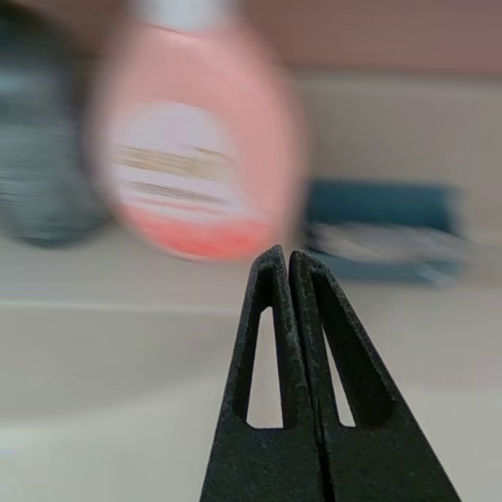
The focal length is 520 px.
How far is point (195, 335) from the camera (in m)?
0.309
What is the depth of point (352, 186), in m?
0.359
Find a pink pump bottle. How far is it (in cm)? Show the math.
Pixel: (200, 134)
Edge pixels: (97, 130), (303, 130)
Span in the image = 303 - 97 = 206 px
Actual span ≈ 10.5 cm
Depth = focal length * actual span / span in the image = 520 * 10.5 / 206 = 26.5 cm
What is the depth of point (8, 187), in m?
0.272
